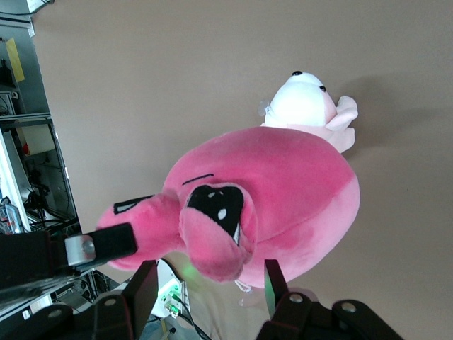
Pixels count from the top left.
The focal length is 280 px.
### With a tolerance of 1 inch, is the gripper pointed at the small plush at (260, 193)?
no

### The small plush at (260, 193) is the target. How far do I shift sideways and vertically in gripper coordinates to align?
right: 3.1 centimeters / up: 4.5 centimeters

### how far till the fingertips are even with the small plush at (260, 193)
around 1.2 centimeters

